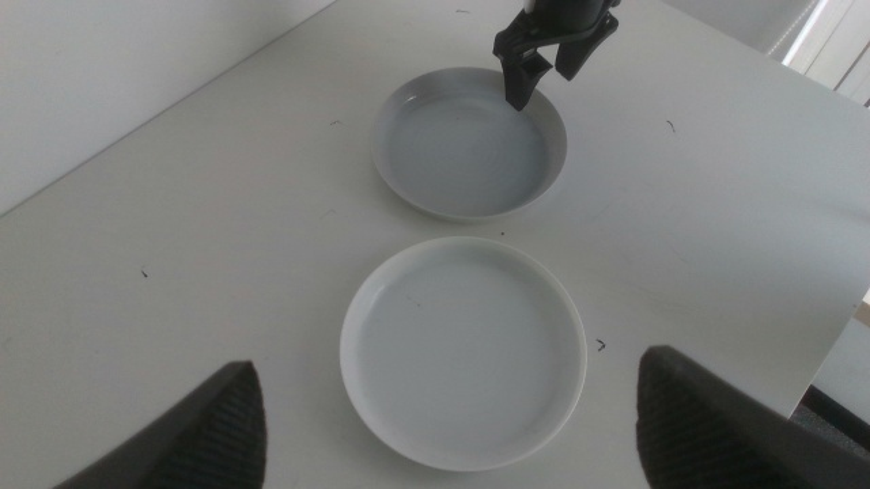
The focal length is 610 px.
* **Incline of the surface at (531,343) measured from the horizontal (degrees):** 8
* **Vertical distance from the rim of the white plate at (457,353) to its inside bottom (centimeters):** 1.7
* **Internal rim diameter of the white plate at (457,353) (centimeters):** 18.3
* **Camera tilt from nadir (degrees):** 35
